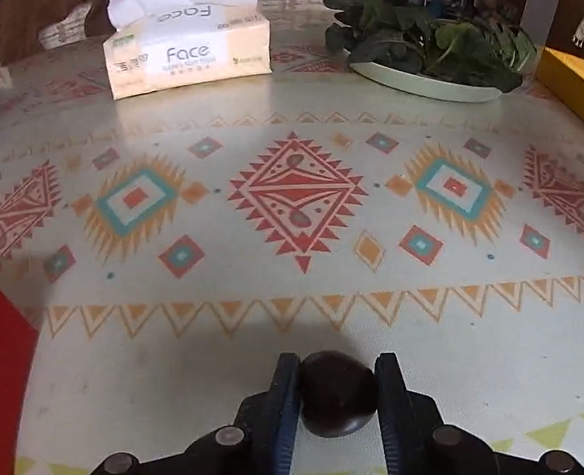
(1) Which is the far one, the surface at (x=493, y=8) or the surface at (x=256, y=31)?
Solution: the surface at (x=493, y=8)
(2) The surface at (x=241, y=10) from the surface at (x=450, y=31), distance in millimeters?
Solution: 179 mm
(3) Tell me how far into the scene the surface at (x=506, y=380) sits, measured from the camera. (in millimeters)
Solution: 123 mm
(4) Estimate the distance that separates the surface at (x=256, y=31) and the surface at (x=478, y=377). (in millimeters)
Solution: 286 mm
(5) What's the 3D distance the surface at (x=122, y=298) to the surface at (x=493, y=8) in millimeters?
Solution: 3703 mm
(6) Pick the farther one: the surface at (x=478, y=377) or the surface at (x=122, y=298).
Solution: the surface at (x=122, y=298)
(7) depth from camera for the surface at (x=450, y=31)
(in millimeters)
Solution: 267 mm
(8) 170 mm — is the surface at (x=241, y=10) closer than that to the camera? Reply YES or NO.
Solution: NO
